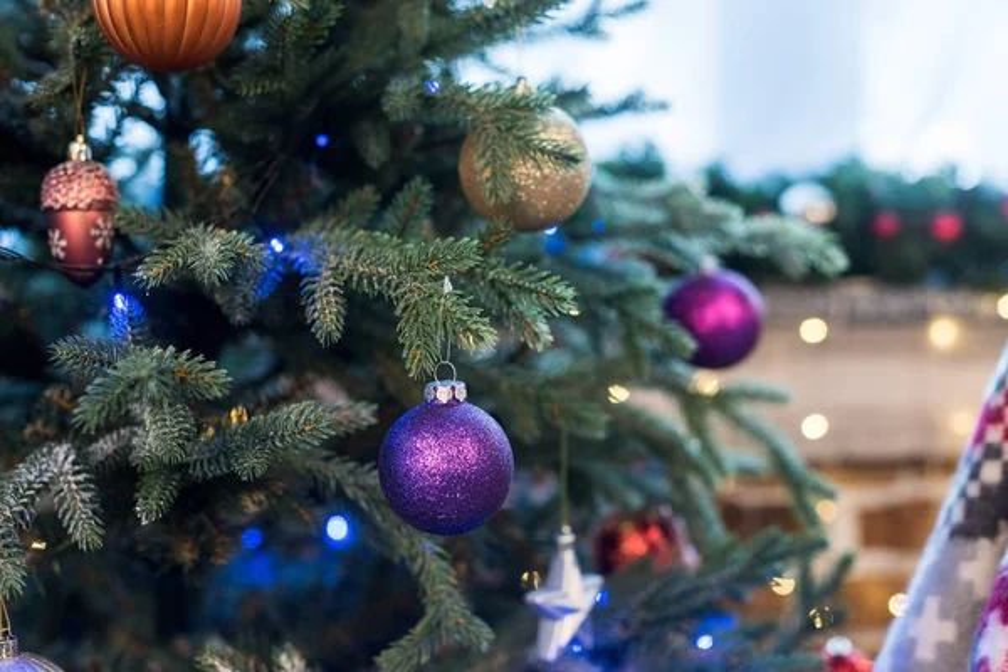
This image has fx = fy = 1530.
Q: How far away does the red bauble at (79, 214) sit from the point where this was shot? In millimeters, please. Tell me briefly.
A: About 789 millimeters.
Q: how wide would u say the red bauble at (79, 214) is
In millimeters, please. Tell me briefly.
A: Around 34 millimeters across.
Q: how long the ornament hanging loop at (446, 338) is? In millimeters, please. Answer in a sentence.
A: I'd put the ornament hanging loop at (446, 338) at 48 millimeters.
Q: Length of the red bauble at (79, 214) (longest side)? In millimeters, please. Tell me briefly.
A: Probably 75 millimeters.
Q: What's the minimum gripper opening that fits around the gold glitter bauble at (533, 180)? In millimeters, please. Answer in a sentence.
A: My estimate is 68 millimeters.
Q: How wide should I open the fingers to get around the purple glitter bauble at (446, 464)? In millimeters, please. Tell me briefly.
A: roughly 61 millimeters
Q: Measure how far the fir branch at (274, 439) and the gold glitter bauble at (533, 180) are from each other. In millimeters, please. Answer in a sentence.
A: The distance is about 199 millimeters.
Q: Distance of the ornament hanging loop at (446, 338) from the lens? In millimeters, please. Answer in a sentence.
A: I'd estimate 709 millimeters.
